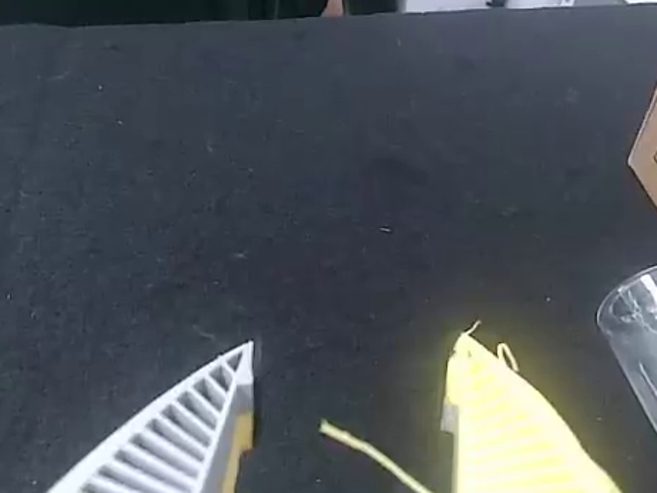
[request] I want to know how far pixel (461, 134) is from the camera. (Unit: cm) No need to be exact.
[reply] 36
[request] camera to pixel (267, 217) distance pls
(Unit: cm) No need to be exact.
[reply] 31
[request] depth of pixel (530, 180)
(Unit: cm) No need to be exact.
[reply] 33
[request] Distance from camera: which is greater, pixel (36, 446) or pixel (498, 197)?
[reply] pixel (498, 197)
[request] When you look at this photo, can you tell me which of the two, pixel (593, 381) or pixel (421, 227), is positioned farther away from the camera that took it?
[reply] pixel (421, 227)
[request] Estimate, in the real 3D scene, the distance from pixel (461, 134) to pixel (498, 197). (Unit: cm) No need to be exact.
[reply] 5
